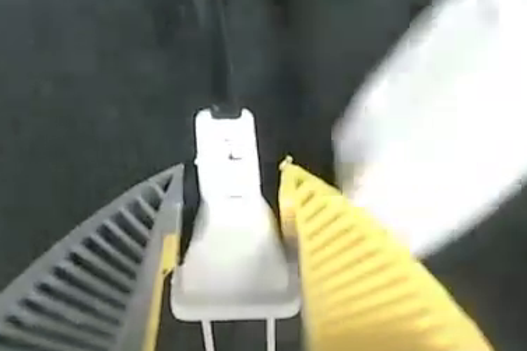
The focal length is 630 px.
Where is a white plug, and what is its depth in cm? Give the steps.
Location: (235, 276)
Opposite edges: (235, 119), (235, 319)
Span in pixels = 319 - 119 = 200 px
Actual span ~ 3.6 cm
Depth = focal length * actual span / span in pixels = 630 * 3.6 / 200 = 11.3 cm
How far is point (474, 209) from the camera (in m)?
0.114
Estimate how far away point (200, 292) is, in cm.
11.5
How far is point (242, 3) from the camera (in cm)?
12.5
